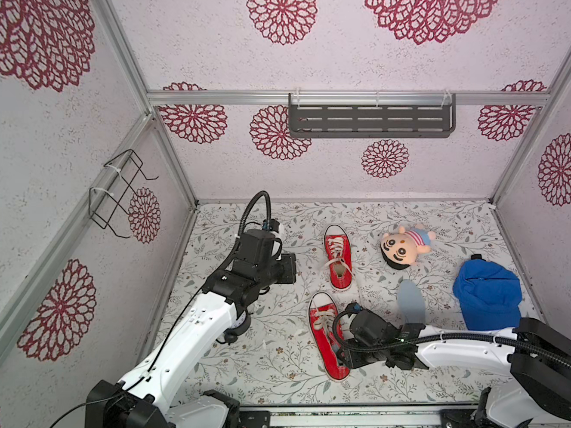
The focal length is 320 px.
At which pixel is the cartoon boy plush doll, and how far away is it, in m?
(400, 249), 0.990 m
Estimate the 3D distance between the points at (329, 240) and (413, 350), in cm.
53.0
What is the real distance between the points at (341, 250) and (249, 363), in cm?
42.7
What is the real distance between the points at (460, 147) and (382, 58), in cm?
42.6
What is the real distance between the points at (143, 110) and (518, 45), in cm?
107.2
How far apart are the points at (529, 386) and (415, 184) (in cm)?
88.6
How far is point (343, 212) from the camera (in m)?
1.21
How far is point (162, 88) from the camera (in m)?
0.94
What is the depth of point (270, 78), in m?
0.92
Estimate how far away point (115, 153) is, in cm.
82.9
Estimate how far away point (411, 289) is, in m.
1.00
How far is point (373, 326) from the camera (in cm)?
65.4
